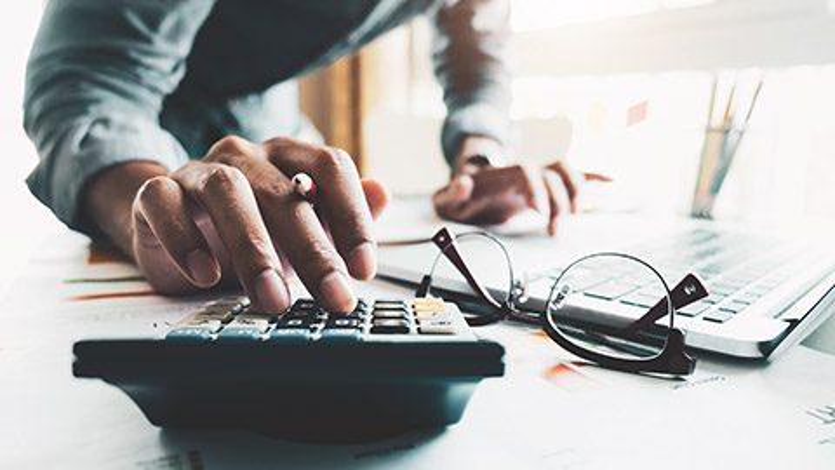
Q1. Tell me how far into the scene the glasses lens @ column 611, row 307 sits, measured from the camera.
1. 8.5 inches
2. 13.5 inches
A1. 2. 13.5 inches

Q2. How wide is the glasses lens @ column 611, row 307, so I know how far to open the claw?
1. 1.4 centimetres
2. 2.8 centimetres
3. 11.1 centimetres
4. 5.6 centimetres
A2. 4. 5.6 centimetres

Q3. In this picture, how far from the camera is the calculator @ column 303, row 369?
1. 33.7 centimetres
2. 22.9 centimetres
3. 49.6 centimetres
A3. 2. 22.9 centimetres

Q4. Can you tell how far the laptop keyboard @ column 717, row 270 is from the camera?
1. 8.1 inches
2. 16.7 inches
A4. 2. 16.7 inches

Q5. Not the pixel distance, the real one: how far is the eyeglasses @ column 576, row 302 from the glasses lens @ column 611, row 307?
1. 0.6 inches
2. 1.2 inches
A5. 1. 0.6 inches

